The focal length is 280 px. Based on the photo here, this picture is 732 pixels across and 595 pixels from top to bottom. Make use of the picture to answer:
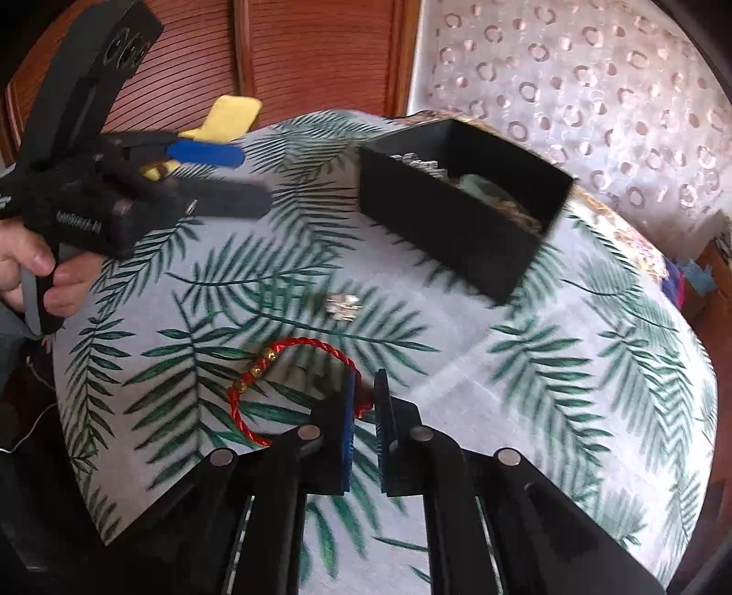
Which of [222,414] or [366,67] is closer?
[222,414]

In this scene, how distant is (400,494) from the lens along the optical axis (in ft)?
0.22

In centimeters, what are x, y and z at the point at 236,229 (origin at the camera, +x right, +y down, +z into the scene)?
(-9.6, -5.9, 19.0)

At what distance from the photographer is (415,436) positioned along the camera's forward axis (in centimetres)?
7.7

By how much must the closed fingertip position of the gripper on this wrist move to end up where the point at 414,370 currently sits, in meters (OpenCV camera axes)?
(0.023, -0.006, 0.006)

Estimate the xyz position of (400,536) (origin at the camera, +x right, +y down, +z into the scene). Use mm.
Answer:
(15, 96, 90)

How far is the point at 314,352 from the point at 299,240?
8.5 centimetres

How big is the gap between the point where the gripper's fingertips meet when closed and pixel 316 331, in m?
0.04

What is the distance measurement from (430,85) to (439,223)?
2275 millimetres

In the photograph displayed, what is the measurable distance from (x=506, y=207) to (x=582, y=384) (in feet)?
0.41

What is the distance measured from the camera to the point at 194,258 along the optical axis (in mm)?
174

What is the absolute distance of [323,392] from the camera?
12.6 cm

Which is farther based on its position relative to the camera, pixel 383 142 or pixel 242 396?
pixel 383 142

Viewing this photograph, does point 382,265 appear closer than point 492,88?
Yes

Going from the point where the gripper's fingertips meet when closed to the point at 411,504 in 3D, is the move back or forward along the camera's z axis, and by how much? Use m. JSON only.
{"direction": "back", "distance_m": 0.031}

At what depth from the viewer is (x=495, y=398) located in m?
0.13

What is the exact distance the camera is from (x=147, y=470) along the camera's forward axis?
0.09m

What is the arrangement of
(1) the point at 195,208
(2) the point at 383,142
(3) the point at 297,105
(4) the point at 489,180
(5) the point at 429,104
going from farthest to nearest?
(5) the point at 429,104
(3) the point at 297,105
(4) the point at 489,180
(2) the point at 383,142
(1) the point at 195,208

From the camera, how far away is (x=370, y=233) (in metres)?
0.19

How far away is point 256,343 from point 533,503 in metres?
0.14

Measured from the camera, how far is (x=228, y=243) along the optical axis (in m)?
0.18

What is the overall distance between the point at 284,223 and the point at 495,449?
0.20 meters

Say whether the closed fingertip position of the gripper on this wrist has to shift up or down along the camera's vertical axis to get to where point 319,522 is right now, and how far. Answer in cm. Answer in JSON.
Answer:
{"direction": "down", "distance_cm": 5.4}

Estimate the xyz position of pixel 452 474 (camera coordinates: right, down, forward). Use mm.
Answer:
(22, 42, 60)

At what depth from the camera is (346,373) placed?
0.12 meters

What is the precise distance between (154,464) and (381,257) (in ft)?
0.59

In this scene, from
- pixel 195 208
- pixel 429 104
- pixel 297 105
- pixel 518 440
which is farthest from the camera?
pixel 429 104
